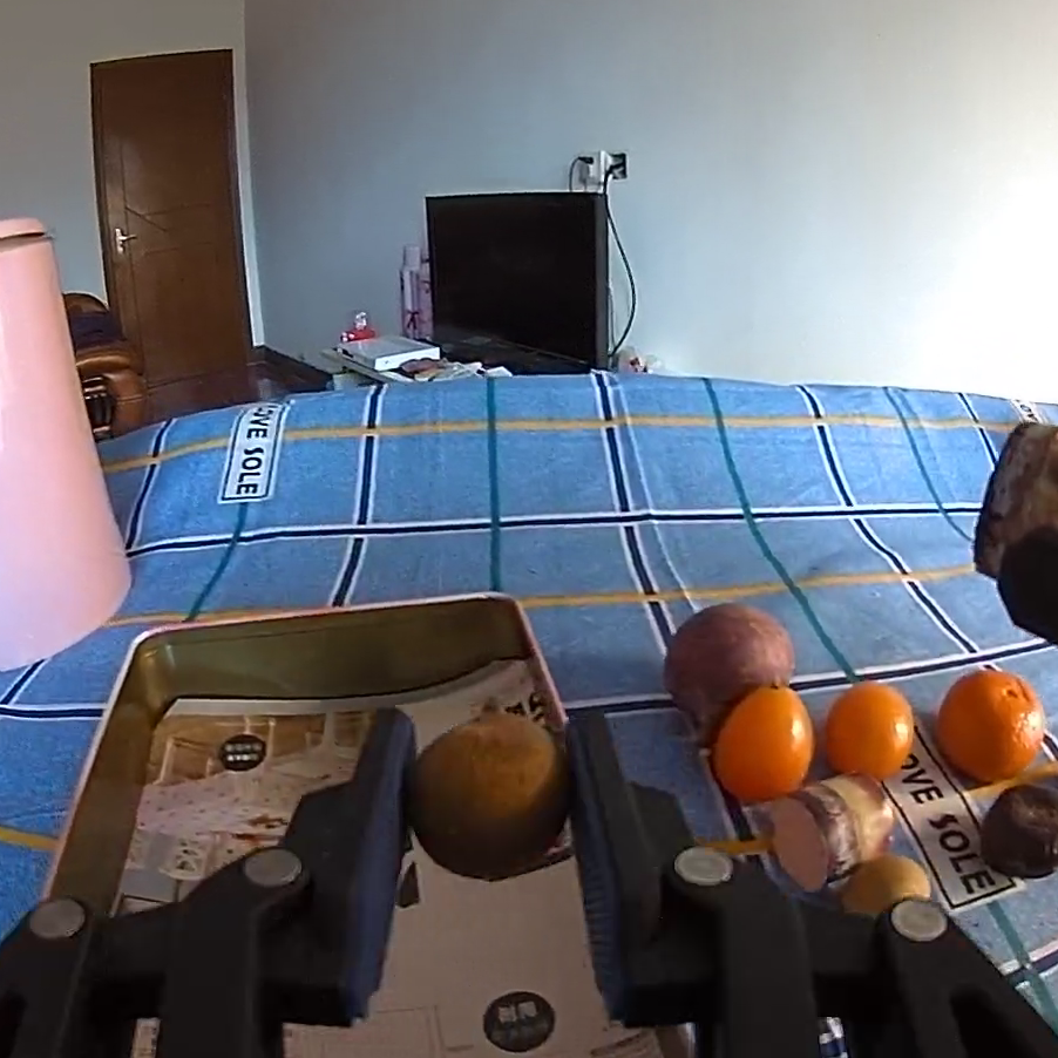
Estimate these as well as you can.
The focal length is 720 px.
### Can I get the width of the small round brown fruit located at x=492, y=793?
About 1 in.

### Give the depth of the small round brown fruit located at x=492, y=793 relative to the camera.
About 4 in.

